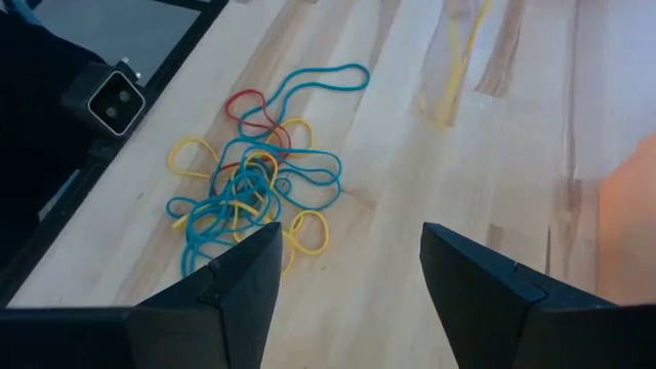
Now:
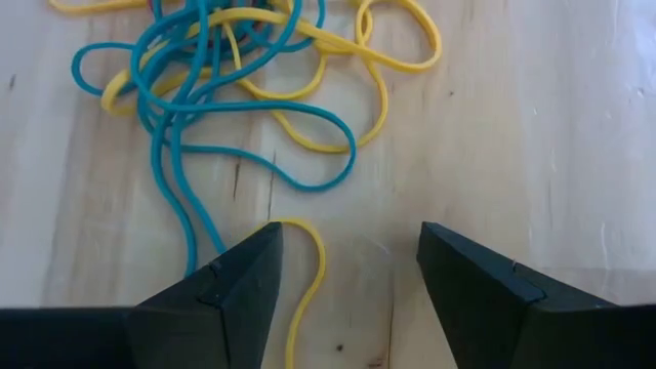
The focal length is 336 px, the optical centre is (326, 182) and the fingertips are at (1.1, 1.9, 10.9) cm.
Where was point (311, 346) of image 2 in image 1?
out of view
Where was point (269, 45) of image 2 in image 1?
[251, 221]
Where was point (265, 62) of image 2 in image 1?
[245, 230]
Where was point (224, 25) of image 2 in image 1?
[235, 206]
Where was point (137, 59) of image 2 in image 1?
[194, 210]
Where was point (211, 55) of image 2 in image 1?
[226, 215]
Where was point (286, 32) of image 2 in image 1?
[258, 218]
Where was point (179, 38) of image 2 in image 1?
[215, 204]
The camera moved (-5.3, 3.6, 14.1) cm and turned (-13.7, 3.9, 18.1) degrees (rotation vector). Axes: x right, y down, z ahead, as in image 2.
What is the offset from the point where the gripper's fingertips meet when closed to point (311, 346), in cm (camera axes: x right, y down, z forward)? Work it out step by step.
Same point in image 1: out of view, so can't triangulate
Depth: about 10.5 cm
Right of the camera = (x - centre x) * depth / focal length = (311 - 326) * 10.5 / 336 = -0.5 cm
Down from the camera = (y - centre y) * depth / focal length = (346 - 182) * 10.5 / 336 = 5.1 cm
Offset = (right, down, depth) - fingertips = (-0.5, 5.1, 10.5) - (1.1, 1.9, 10.9) = (-1.6, 3.2, -0.4) cm
Between the fingers? no
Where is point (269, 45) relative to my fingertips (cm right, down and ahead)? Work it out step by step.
Same point in image 1: (251, 221)
Lens distortion: small
Without the rotation = (251, 221) rotated by (13.7, -3.9, -18.1) degrees = (231, 167)
Shift in y = 167 - 45 = 122 px
Pixels from centre = 167 - 182 = -15 px
Depth = (focal length * move down - pixels from centre * move ahead) / shift = (336 * 3.6 - (-15) * 14.1) / 122 = (1209.6 - (-211.5)) / 122 = 1421.1 / 122 = 11.6 cm
Right of the camera = (x - centre x) * depth / focal length = (269 - 326) * 11.6 / 336 = -2.0 cm
Down from the camera = (y - centre y) * depth / focal length = (45 - 182) * 11.6 / 336 = -4.7 cm
Offset = (right, down, depth) - fingertips = (-2.0, -4.7, 11.6) - (1.1, 1.9, 10.9) = (-3.1, -6.6, 0.7) cm
Between the fingers? no
